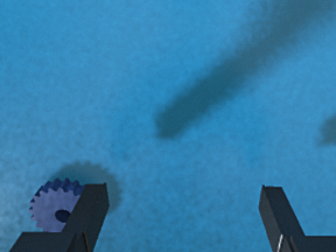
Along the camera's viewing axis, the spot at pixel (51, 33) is 4.8 in out.
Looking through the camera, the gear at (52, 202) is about 5.7 in away.
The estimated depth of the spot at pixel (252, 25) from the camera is 4.5 in.
